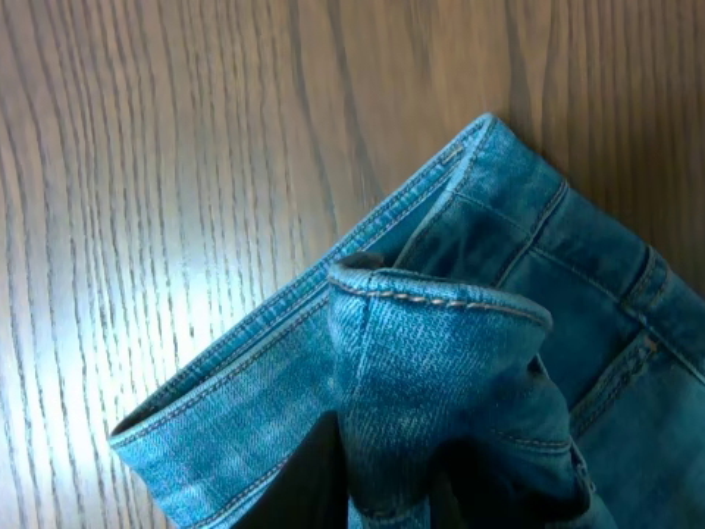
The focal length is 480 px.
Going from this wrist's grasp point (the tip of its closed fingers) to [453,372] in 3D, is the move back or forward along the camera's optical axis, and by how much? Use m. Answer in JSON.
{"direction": "back", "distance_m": 0.022}

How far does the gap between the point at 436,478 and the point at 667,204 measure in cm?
17.0

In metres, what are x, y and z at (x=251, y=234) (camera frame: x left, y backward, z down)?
(0.040, -0.194, -0.012)

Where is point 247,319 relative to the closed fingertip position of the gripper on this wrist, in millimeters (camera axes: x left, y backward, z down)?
(46, -96, -12)

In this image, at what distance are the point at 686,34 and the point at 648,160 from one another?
53mm

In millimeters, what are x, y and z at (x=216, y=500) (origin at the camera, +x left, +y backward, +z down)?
(49, -177, 86)

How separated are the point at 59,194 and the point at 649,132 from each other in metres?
0.239

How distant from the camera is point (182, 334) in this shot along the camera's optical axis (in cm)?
19.7

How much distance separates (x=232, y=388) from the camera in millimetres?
180

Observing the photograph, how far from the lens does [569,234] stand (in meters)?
0.180

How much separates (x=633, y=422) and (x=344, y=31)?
0.636ft

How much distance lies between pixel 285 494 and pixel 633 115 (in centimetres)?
19.6

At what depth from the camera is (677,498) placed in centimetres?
18.3

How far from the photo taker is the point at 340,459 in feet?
0.258

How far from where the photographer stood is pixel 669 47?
184 millimetres

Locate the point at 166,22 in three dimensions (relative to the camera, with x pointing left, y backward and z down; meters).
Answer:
(0.073, -0.191, -0.095)

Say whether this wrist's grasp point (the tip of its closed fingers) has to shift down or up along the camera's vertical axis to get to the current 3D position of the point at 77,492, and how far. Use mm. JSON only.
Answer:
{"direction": "down", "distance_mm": 60}

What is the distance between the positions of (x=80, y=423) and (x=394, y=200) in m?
0.157

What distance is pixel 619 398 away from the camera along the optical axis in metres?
0.182

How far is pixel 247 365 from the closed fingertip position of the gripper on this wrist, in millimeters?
97

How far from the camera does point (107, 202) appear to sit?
0.643 ft

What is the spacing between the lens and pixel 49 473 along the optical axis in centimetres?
20.3
